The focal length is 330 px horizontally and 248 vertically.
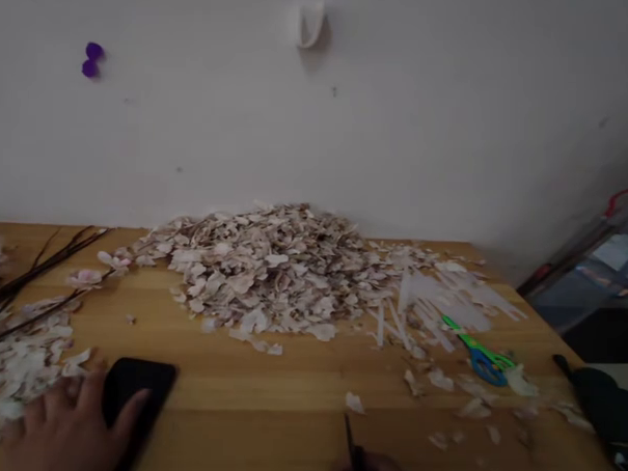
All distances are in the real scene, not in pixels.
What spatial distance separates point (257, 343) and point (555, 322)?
1.243 meters

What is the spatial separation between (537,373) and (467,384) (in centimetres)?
12.0

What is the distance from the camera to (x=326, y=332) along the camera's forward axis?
52.5 cm

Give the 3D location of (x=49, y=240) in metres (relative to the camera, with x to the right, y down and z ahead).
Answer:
(-0.515, 0.015, 0.578)

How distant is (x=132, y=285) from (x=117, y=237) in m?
0.170

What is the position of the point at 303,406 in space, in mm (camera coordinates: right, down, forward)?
(-17, 271, 425)

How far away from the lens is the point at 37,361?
39.2 cm

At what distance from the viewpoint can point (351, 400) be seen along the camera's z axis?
1.462 feet

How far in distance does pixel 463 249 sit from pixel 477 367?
352 mm

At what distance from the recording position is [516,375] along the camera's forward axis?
1.694ft

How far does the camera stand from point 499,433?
0.454 m

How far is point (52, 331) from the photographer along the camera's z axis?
43.9cm

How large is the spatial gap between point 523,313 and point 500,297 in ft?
0.140

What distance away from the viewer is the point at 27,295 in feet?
1.566

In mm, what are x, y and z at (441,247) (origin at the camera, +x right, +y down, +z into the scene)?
(274, 30, 782)

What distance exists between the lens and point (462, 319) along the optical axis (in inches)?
23.79

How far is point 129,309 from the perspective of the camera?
49.4 cm

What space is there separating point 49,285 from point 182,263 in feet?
0.720
